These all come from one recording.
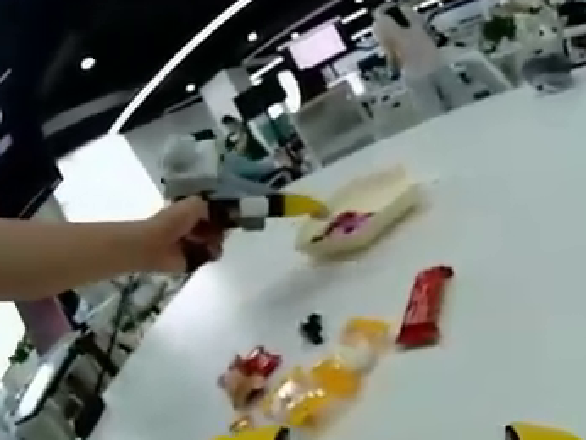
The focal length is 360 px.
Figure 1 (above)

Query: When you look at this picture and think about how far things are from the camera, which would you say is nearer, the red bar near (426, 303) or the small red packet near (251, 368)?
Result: The red bar.
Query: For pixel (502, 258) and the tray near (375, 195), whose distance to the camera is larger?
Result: The tray near (375, 195).
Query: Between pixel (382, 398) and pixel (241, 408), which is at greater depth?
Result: Pixel (241, 408).
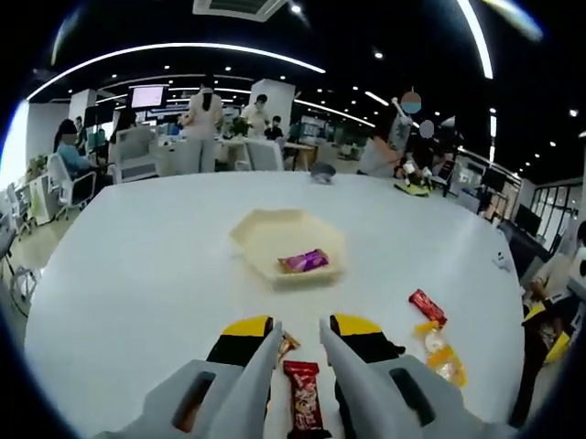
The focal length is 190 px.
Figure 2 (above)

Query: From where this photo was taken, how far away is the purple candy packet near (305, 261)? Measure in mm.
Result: 296 millimetres.
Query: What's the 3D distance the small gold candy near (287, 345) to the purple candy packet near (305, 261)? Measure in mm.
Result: 138 millimetres.
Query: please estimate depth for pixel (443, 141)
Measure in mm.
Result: 1545 millimetres.
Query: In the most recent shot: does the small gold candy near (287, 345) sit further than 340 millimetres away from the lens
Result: Nope.
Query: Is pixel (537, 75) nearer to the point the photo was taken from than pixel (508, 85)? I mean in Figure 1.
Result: Yep.
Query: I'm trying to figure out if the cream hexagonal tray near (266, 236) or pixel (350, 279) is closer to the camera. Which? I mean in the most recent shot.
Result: Pixel (350, 279).
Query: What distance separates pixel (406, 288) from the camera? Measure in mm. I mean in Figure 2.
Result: 300 millimetres.
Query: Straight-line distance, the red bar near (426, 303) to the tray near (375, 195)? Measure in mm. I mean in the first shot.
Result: 339 millimetres.
